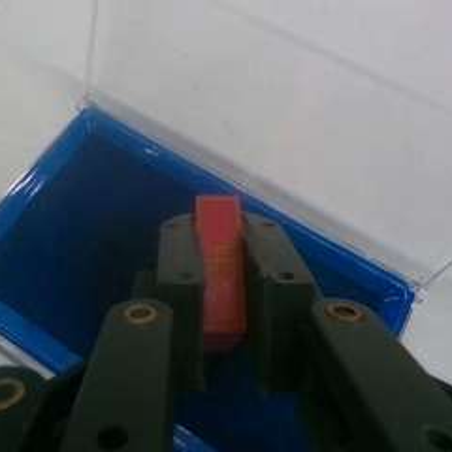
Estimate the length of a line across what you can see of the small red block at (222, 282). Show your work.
Actual span ≈ 3.9 cm
Endpoints: (216, 196), (228, 350)
Span in pixels = sqrt((228 - 216)^2 + (350 - 196)^2) = 154 px
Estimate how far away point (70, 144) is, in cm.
14.8
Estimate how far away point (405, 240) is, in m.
0.158
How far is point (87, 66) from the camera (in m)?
0.183
